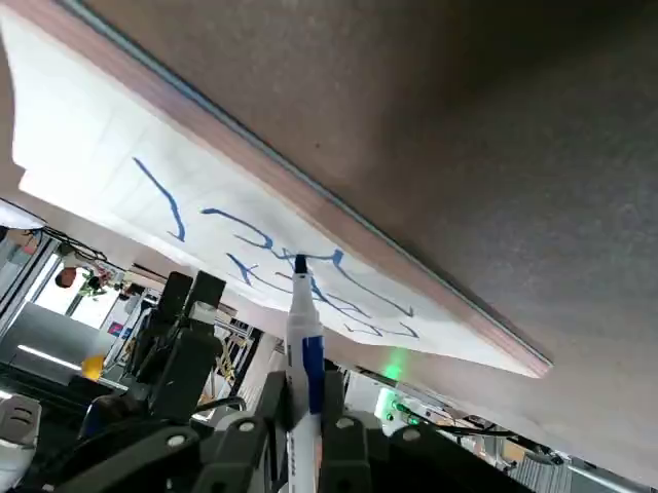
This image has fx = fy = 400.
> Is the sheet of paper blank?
No, the sheet of paper has strokes drawn on it.
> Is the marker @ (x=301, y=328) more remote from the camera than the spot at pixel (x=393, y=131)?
Yes
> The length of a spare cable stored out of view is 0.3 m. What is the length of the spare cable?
The spare cable is 0.3 m long.
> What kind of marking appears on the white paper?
The white paper bears blue handwritten strokes.
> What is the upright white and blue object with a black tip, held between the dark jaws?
A marker pen
